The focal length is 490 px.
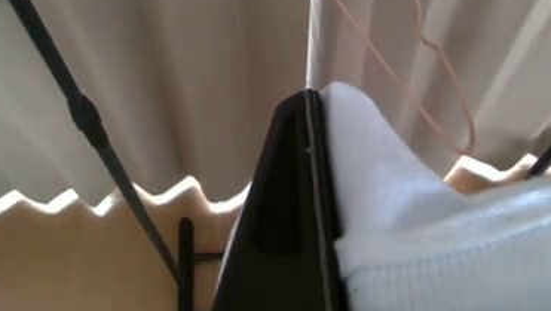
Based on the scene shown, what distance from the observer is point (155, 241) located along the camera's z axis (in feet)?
3.38

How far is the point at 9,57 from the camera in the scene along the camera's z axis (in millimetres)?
923

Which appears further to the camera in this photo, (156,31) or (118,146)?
(118,146)

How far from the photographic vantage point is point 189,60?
0.93 metres

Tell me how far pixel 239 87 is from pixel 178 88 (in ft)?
0.44

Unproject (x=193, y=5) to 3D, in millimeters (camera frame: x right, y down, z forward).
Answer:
(-140, -260, 828)

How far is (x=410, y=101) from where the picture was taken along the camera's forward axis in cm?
112.5

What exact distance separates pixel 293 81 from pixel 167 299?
721mm

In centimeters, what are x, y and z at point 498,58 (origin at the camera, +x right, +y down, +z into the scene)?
(46.9, -20.4, 99.8)

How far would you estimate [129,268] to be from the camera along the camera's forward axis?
1.40 m

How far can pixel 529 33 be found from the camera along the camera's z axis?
3.017 feet

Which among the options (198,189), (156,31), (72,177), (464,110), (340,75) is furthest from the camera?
(198,189)

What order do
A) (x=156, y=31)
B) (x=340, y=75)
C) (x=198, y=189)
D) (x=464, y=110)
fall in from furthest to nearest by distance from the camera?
(x=198, y=189)
(x=464, y=110)
(x=340, y=75)
(x=156, y=31)

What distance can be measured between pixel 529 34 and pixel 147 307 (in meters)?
1.14

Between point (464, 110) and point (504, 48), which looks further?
point (464, 110)

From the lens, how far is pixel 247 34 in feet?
3.07

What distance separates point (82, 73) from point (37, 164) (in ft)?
1.40

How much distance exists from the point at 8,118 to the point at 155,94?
0.33m

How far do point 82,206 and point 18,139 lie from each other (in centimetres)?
39.2

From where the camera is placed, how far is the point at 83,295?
136.2 centimetres

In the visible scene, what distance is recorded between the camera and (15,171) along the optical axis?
1.31 meters

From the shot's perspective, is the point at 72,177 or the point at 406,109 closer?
the point at 406,109

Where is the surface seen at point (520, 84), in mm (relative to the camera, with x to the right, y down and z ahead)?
(604, -176, 1171)
